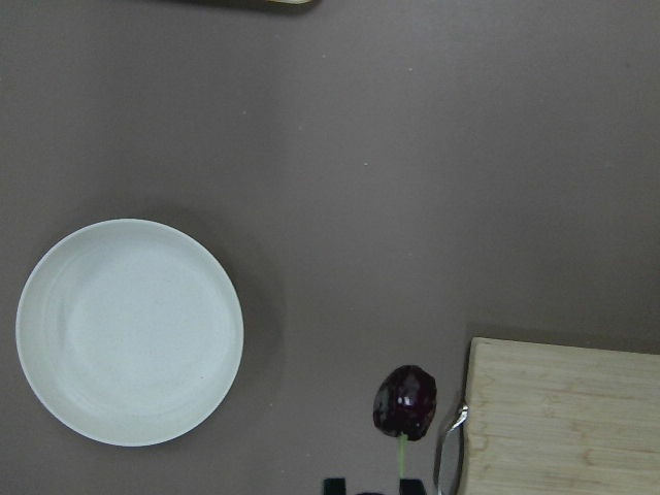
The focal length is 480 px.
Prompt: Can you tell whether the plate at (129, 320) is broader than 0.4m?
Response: No

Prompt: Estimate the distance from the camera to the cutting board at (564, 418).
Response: The depth is 0.432m.

